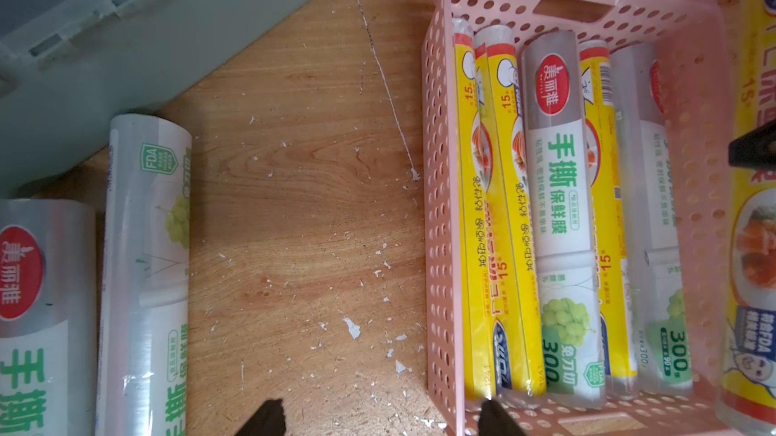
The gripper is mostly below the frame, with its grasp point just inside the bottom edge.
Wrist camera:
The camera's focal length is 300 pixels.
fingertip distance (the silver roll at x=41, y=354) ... 22.2 centimetres
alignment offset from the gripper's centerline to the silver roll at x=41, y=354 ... left: 20.3 centimetres; down: 5.1 centimetres
